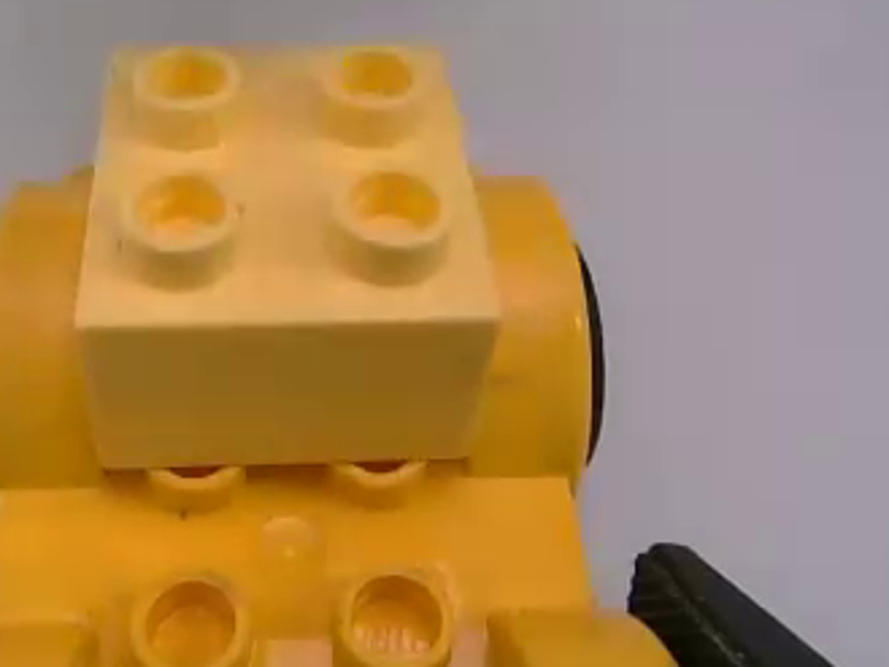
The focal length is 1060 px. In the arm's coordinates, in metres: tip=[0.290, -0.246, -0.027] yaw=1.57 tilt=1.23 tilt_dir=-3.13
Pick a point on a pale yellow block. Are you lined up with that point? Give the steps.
Pale yellow block: at (293, 387)
Where the gripper would land if lowered vertically: (306, 611)
Offset right in the picture ≈ 0.000 m
Offset up in the picture ≈ 0.008 m
Picture right, in the arm's axes = (cos(yaw), sin(yaw)) = (cos(1.57), sin(1.57)) = (0.001, 1.000)
Picture up, in the arm's axes = (-sin(yaw), cos(yaw)) = (-1.000, 0.001)
Move = offset right × picture right + offset up × picture up = 0.000 × (0.001, 1.000) + 0.008 × (-1.000, 0.001) = (-0.008, 0.000) m
New position = tip + move = (0.290, -0.246) + (-0.008, 0.000) = (0.282, -0.246) m
Length of the move = √((-0.008)² + 0.000²) = 0.008 m
Lined up (within 0.02 m)? 0.008 < 0.02, so yes
